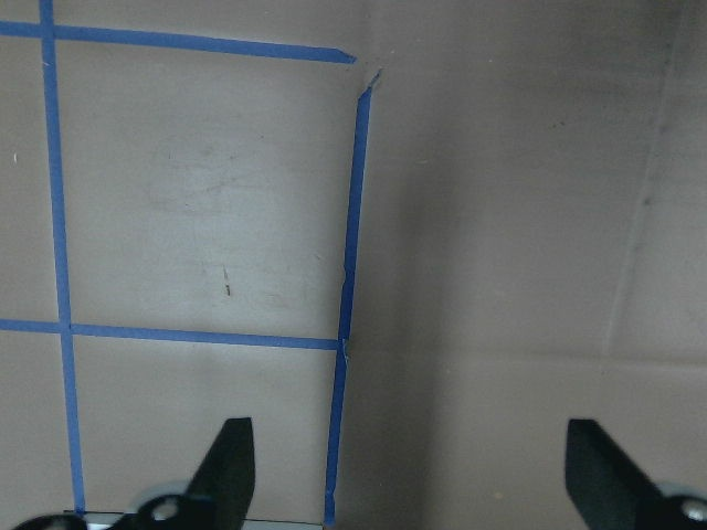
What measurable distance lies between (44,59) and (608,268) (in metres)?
0.485

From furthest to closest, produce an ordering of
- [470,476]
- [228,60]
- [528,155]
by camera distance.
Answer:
1. [470,476]
2. [528,155]
3. [228,60]

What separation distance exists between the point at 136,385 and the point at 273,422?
0.414 ft

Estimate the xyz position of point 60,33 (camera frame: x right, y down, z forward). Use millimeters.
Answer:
(-222, -175, 382)

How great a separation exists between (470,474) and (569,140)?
1.044ft

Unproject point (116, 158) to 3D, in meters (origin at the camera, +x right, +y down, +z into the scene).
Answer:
(-0.191, -0.086, 0.407)

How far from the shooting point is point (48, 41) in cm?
38.3

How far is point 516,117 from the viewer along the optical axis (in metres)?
0.410

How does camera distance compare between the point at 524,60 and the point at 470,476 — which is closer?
the point at 524,60

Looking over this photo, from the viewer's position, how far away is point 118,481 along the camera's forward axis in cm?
48.1

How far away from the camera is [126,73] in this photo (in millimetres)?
391

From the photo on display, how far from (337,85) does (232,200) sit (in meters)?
0.124

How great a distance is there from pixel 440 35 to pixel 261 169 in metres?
0.173

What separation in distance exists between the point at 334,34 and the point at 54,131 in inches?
9.08

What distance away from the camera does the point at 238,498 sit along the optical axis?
13.2 cm

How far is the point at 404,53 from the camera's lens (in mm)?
395

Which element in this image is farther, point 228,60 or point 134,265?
point 134,265

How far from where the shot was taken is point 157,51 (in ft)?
1.274

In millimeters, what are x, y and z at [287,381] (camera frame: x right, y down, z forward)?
(-62, 103, 461)

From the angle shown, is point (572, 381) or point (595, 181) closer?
point (595, 181)

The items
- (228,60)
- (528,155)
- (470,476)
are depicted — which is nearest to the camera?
(228,60)

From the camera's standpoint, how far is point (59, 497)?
0.483 m

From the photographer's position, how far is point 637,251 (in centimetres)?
44.2
